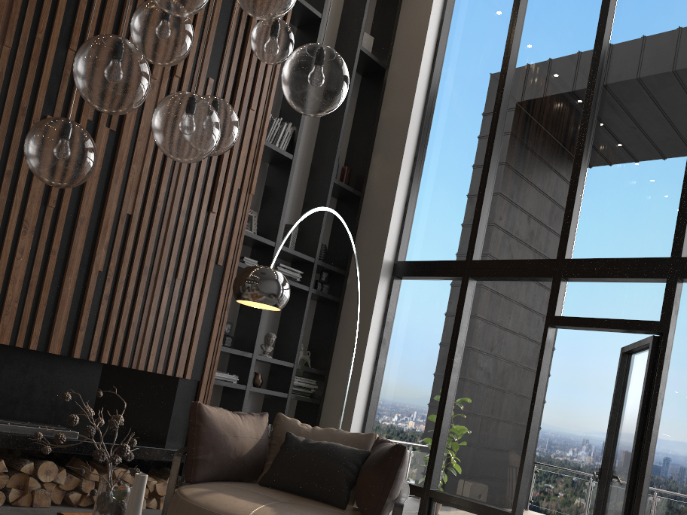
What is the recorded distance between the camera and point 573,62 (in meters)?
5.99

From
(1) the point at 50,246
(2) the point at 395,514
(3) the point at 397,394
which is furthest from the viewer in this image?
(3) the point at 397,394

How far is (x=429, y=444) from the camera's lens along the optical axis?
5.76 metres

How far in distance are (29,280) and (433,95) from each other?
4332 mm

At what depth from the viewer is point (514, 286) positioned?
5691 mm

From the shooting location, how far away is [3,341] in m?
4.14

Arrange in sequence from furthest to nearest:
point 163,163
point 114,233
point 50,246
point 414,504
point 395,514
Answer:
point 414,504, point 163,163, point 114,233, point 50,246, point 395,514

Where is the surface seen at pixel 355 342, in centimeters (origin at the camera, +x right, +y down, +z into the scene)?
(10, 69, 532)

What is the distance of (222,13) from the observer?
18.0 ft

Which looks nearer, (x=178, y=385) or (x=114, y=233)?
(x=114, y=233)

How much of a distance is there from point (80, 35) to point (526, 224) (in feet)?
12.2

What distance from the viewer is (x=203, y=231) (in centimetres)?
529

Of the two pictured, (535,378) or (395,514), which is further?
(535,378)

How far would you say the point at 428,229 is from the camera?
6.53m

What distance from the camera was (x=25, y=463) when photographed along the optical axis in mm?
4055

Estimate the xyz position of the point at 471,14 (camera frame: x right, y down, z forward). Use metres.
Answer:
(1.26, -2.35, 6.97)

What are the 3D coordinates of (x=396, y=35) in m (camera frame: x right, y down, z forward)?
(0.54, -2.24, 7.23)

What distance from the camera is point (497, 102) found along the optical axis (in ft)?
20.6

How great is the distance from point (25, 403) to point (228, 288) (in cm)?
177

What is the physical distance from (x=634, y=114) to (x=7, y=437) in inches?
202

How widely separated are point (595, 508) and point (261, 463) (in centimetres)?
285

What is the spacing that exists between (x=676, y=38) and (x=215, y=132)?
4.44 metres

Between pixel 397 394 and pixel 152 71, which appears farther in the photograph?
pixel 397 394
